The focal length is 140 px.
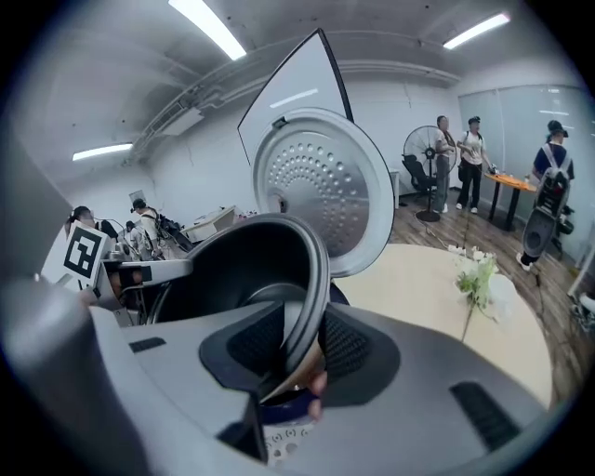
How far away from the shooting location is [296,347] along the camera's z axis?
81mm

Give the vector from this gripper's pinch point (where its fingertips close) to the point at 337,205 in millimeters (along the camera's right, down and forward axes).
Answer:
(52, -91, 74)

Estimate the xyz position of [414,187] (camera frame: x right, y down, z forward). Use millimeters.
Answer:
(2335, -1000, 2423)

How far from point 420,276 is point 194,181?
13.585ft

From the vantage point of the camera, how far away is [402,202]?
2517 millimetres

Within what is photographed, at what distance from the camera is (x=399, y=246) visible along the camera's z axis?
0.555 metres

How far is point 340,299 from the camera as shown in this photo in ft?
0.611

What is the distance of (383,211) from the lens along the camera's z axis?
135 mm

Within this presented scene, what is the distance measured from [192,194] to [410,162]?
484.3cm

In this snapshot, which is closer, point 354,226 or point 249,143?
point 354,226

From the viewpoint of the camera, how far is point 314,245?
0.123 metres

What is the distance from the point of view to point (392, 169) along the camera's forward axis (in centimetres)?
220.5

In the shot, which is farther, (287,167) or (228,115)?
(228,115)

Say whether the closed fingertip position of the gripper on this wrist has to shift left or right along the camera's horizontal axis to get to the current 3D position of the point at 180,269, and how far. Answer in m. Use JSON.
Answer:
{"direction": "left", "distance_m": 0.164}

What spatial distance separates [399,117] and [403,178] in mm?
1260

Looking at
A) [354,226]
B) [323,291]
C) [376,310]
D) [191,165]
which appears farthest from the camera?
[191,165]

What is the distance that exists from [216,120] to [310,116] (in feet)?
11.567

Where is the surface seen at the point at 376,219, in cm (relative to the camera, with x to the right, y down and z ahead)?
(8.2, -1.7, 14.8)

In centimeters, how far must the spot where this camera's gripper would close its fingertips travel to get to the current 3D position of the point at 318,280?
2.5

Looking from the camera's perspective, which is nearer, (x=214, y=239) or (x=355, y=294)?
(x=214, y=239)

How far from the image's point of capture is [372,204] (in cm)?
14.5

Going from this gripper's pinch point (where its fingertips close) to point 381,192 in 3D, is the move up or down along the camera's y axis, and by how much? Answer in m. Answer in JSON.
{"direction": "up", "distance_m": 0.095}

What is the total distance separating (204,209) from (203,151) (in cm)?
142.5

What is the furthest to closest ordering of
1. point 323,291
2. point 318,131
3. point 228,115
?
point 228,115
point 318,131
point 323,291

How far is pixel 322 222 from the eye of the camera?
212 millimetres

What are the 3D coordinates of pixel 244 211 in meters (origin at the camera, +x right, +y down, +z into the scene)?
(-1.376, -0.543, 3.116)

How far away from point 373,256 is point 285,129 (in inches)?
8.10
